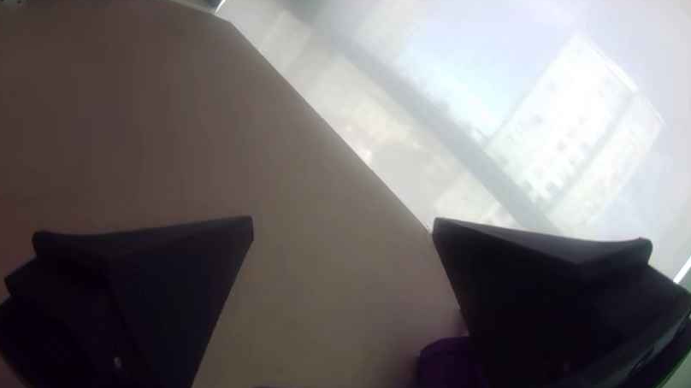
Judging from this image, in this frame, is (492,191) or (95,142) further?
(492,191)

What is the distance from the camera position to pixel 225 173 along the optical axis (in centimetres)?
30.5

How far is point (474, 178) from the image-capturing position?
0.65 meters

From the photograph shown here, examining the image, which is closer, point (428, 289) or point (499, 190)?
point (428, 289)

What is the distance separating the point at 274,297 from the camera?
0.769 ft

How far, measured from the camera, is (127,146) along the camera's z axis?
0.736ft

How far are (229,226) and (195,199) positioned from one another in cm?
19.0

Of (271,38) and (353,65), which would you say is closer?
(353,65)

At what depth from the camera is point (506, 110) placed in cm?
59.0

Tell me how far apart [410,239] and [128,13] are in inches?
27.25

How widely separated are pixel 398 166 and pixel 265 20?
716 millimetres

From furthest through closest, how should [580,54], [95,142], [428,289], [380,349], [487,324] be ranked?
[580,54], [428,289], [380,349], [95,142], [487,324]

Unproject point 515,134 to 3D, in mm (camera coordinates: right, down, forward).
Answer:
(394, -125, 589)

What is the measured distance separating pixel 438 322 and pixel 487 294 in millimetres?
324

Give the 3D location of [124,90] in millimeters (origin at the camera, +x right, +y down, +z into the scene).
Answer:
(-268, -113, 263)

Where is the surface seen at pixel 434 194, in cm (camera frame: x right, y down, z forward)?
(21.5, 0.5, 69.7)

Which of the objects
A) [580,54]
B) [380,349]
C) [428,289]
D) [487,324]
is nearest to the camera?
[487,324]

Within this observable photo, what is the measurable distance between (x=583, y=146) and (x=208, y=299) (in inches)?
29.29

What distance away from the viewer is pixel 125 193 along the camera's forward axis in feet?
0.64

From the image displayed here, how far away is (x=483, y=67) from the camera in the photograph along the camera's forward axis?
0.60 metres

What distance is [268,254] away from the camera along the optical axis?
26.8cm

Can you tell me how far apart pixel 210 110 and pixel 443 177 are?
53.4cm

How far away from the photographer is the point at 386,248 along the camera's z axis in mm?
414
